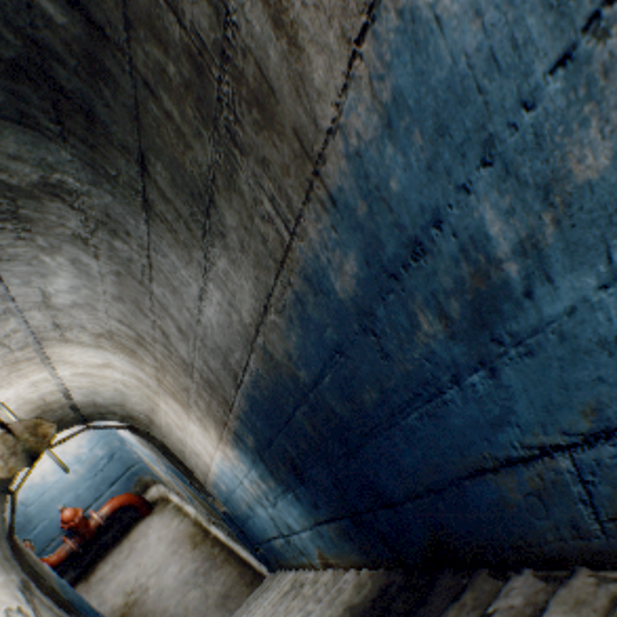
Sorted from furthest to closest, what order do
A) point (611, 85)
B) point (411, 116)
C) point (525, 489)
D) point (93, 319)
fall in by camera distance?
point (93, 319)
point (525, 489)
point (411, 116)
point (611, 85)

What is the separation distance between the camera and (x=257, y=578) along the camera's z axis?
741 cm

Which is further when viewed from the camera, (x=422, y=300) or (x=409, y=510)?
(x=409, y=510)

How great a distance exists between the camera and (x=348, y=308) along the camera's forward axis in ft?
5.78

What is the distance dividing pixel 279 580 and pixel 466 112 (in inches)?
234

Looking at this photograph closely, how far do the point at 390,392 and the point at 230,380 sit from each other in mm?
1271

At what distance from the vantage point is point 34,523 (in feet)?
29.0

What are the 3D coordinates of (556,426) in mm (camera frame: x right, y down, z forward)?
(524, 258, 1452)

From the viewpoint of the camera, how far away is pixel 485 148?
3.58ft

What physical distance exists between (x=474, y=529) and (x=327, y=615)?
1.80 meters

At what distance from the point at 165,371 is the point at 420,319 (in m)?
2.62

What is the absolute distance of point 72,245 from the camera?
2.79 metres

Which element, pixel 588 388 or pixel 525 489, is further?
pixel 525 489

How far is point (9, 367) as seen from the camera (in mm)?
3882

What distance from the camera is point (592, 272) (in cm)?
110

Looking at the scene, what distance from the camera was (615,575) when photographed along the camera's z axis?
1669mm

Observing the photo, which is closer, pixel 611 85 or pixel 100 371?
pixel 611 85

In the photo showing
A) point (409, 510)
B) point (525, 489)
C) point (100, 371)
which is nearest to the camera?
point (525, 489)

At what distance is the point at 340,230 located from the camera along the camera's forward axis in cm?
154

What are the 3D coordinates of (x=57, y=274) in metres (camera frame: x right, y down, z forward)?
(-1.15, -0.14, 3.05)

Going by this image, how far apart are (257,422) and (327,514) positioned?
723 millimetres

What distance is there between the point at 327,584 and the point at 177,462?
2.44 metres

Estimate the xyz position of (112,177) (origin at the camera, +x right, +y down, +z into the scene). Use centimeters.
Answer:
(-64, -41, 220)
